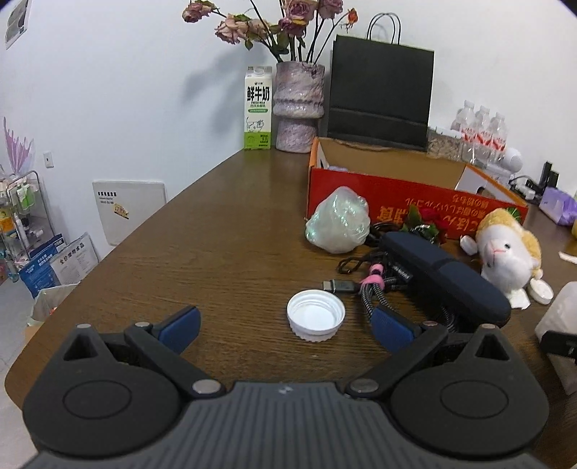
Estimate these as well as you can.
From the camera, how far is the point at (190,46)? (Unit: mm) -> 658 millimeters
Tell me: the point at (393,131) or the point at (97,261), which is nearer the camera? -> the point at (393,131)
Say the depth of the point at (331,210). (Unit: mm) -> 250 millimeters
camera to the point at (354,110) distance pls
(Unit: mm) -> 597 millimeters
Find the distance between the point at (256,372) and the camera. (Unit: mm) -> 160 millimeters
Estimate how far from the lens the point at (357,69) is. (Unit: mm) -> 546 millimeters
